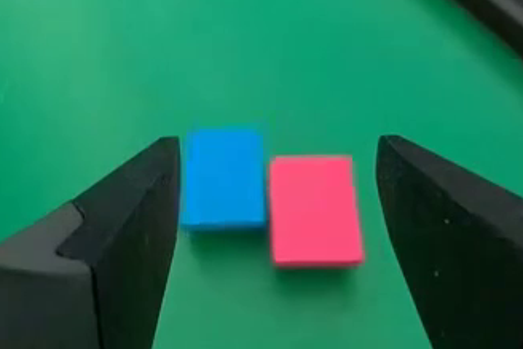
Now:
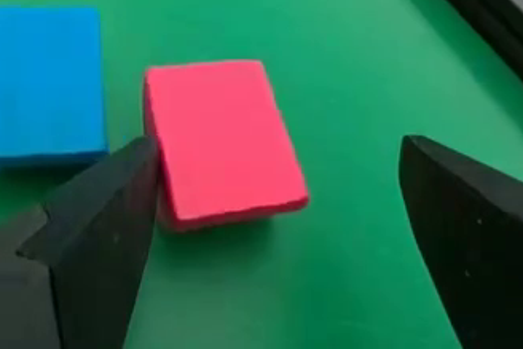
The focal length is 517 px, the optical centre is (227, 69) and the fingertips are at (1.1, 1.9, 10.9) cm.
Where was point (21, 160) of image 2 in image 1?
[216, 225]
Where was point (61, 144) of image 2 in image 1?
[237, 215]
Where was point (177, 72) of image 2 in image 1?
[290, 162]
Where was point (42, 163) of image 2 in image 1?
[228, 228]
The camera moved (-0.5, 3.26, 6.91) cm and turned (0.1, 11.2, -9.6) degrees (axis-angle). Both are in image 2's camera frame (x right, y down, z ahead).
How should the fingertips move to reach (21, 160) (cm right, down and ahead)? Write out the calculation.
Same point in image 1: (216, 225)
Lens distortion: small
With the camera's turn undone = (216, 225) rotated by (-0.1, -11.2, 9.6) degrees = (87, 218)
Shift in x = 87 - 21 = 66 px
Pixels from centre = 87 - 227 = -140 px
Depth = (focal length * move right - pixels from centre * move ahead) / shift = (517 * (-0.5) - (-140) * 6.91) / 66 = (-258.5 - (-967.4)) / 66 = 708.9 / 66 = 10.7 cm
Right of the camera = (x - centre x) * depth / focal length = (21 - 227) * 10.7 / 517 = -4.3 cm
Down from the camera = (y - centre y) * depth / focal length = (160 - 69) * 10.7 / 517 = 1.9 cm
From the fingertips = (right, down, depth) - fingertips = (-4.3, 1.9, 10.7) - (1.1, 1.9, 10.9) = (-5.4, 0.0, -0.2) cm
If I closed now, would that point be between the fingertips? no
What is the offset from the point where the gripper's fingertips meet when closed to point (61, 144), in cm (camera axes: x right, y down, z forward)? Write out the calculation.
Same point in image 1: (237, 215)
Lens distortion: small
With the camera's turn undone = (237, 215) rotated by (-0.1, -11.2, 9.6) degrees = (110, 210)
Shift in y = 210 - 144 = 66 px
Pixels from centre = 210 - 69 = 141 px
Depth = (focal length * move down - pixels from centre * move ahead) / shift = (517 * 3.26 - 141 * 6.91) / 66 = (1685.42 - 974.31) / 66 = 711.11 / 66 = 10.8 cm
Right of the camera = (x - centre x) * depth / focal length = (61 - 227) * 10.8 / 517 = -3.5 cm
Down from the camera = (y - centre y) * depth / focal length = (144 - 69) * 10.8 / 517 = 1.6 cm
From the fingertips = (right, down, depth) - fingertips = (-3.5, 1.6, 10.8) - (1.1, 1.9, 10.9) = (-4.6, -0.3, -0.1) cm
If I closed now, would that point be between the fingertips? maybe
